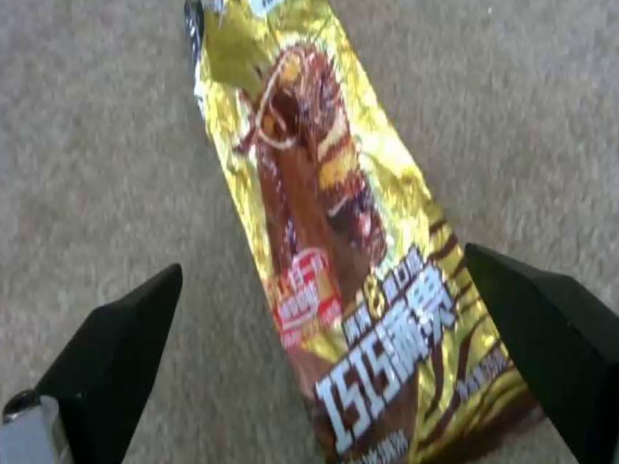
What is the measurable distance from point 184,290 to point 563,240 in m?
0.14

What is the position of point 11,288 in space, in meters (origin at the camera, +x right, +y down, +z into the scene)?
(-0.113, 0.016, 0.131)

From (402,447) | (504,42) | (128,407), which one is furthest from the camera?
(504,42)

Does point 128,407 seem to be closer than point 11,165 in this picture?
Yes

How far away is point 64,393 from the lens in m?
0.07

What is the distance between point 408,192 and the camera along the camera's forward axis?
132 mm

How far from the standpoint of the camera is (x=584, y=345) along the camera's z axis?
7.9cm

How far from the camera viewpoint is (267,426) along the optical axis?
118 millimetres

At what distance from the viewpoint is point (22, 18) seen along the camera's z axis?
178mm

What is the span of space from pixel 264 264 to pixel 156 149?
0.07 metres

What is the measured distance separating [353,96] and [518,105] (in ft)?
0.26

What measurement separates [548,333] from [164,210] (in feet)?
0.43

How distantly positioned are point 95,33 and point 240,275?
127 mm

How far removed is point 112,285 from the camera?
13.2cm

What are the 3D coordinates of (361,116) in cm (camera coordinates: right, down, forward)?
(2.0, -3.4, 14.1)

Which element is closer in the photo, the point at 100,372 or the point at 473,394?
the point at 100,372

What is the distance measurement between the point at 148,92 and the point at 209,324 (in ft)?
0.30

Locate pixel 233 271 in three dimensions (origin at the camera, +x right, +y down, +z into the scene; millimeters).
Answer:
(-29, 11, 135)

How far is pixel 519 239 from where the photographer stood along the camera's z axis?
0.14m

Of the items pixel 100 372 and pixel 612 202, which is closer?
pixel 100 372

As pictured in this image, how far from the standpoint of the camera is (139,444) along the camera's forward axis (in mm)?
115

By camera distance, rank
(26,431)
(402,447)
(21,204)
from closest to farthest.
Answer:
1. (26,431)
2. (402,447)
3. (21,204)

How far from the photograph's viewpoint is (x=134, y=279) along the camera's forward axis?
0.436 ft
